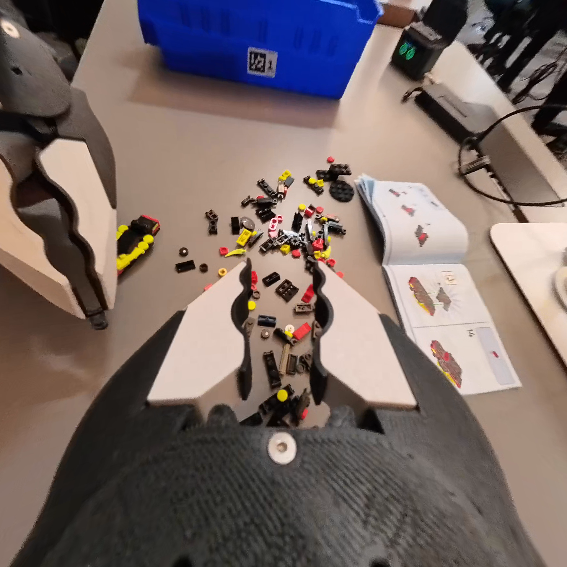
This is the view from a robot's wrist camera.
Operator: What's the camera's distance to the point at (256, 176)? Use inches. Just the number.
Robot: 11.3
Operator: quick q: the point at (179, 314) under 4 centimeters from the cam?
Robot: No
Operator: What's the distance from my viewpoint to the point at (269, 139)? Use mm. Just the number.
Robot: 317
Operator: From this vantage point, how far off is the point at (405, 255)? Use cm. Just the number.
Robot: 26.2
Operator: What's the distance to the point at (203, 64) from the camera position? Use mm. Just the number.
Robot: 336
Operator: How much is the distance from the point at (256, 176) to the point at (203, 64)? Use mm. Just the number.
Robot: 203
